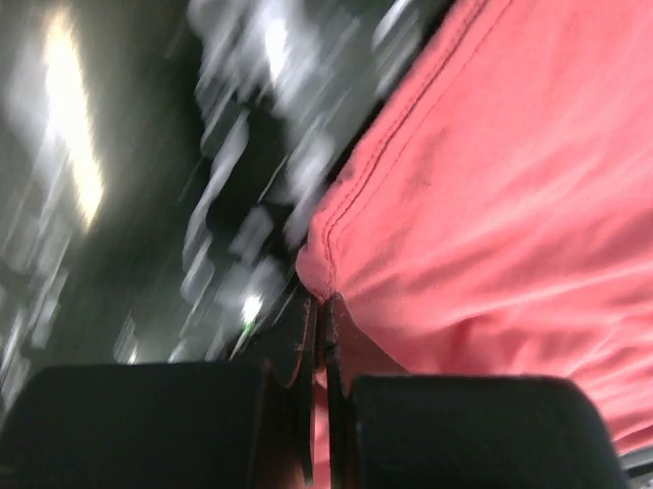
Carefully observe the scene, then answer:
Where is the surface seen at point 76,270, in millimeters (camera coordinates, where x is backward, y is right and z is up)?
(-119, -76, -7)

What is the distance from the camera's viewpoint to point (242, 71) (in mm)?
101

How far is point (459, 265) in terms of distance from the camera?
6.10 inches

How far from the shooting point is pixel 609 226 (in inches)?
6.46

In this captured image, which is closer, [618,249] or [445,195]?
[445,195]

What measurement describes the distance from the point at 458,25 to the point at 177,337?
0.137 metres

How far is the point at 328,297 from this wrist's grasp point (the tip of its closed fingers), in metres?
0.010

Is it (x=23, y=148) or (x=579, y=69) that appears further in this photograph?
(x=579, y=69)

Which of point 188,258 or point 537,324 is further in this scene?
point 537,324

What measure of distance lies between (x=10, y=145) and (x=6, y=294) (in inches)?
1.92

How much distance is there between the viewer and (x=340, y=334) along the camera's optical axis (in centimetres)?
10.2

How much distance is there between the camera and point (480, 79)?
118mm

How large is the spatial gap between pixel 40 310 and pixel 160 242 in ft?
0.145

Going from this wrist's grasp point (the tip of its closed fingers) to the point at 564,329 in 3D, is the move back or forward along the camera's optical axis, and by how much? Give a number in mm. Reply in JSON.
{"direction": "forward", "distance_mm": 41}

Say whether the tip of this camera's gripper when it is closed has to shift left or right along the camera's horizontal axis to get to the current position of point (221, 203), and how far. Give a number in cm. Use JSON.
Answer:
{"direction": "left", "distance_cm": 3.0}

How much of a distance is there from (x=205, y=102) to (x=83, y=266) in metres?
0.063

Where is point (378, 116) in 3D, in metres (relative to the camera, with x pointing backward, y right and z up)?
(-0.118, 0.015, 0.039)

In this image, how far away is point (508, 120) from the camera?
0.413 ft

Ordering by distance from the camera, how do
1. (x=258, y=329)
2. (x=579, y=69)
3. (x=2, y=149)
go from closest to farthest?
(x=2, y=149) < (x=579, y=69) < (x=258, y=329)

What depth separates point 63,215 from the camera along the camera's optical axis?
10.9 centimetres

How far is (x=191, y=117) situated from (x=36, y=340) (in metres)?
0.093

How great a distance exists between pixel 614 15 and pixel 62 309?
0.619 feet

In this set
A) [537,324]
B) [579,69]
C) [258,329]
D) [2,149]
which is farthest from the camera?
[537,324]

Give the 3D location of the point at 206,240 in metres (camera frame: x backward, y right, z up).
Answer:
(-0.127, -0.039, 0.002)

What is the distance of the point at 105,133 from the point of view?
0.100m

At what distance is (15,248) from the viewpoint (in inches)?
4.33

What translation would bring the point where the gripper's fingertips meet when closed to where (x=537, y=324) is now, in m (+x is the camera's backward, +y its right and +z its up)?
(-0.037, 0.101, -0.017)
